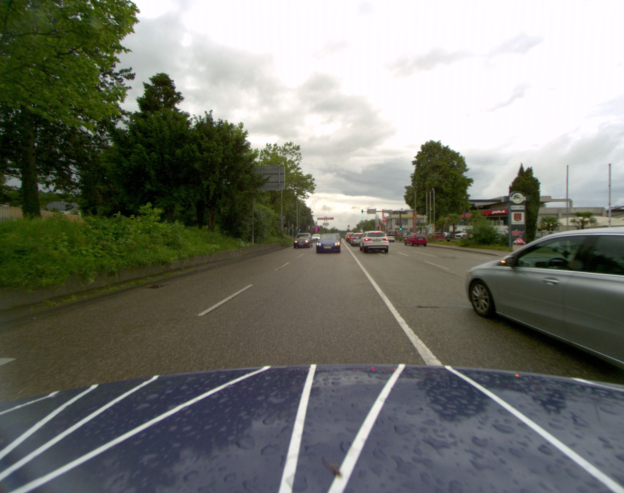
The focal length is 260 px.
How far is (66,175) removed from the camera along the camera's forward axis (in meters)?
16.8

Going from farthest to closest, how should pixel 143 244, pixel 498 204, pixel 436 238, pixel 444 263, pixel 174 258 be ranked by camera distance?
pixel 498 204, pixel 436 238, pixel 444 263, pixel 174 258, pixel 143 244

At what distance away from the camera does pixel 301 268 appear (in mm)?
12448

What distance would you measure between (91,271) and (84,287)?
445 millimetres

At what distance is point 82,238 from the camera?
759cm

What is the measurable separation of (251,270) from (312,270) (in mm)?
2748

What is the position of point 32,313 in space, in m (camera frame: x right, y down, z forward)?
(-5.87, 1.40, 5.64)

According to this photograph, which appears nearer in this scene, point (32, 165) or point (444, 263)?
point (444, 263)

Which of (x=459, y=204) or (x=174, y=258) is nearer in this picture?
(x=174, y=258)

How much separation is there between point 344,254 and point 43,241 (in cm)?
1501

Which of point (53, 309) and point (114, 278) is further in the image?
point (114, 278)

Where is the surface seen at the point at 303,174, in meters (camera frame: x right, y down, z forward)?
(-1.03, -8.72, 31.28)

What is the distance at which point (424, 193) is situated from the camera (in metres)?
45.5

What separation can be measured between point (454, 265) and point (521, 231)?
13829 mm

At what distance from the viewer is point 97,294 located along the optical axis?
712 centimetres

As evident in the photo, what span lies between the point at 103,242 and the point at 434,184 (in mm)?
45872

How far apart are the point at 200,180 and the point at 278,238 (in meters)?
13.6

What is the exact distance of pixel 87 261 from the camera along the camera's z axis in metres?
7.00

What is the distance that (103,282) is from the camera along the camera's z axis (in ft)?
24.0

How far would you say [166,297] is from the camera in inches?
284

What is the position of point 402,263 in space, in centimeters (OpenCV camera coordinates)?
(451, 85, 1309)

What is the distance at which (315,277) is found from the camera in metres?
9.90

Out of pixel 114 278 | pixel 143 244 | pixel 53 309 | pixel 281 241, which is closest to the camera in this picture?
pixel 53 309
